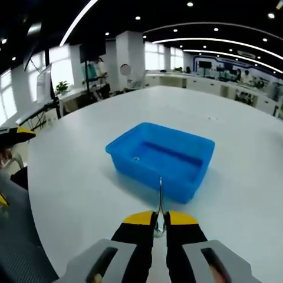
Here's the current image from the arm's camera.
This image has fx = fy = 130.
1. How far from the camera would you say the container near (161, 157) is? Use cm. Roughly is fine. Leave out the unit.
26
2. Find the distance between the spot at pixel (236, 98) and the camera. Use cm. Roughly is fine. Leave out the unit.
316
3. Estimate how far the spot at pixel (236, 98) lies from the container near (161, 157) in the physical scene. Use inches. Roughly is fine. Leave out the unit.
179
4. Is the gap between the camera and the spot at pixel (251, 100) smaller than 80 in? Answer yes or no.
no
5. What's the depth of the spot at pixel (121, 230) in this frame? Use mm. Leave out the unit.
66
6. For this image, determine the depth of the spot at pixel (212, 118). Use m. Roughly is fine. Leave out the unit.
0.42
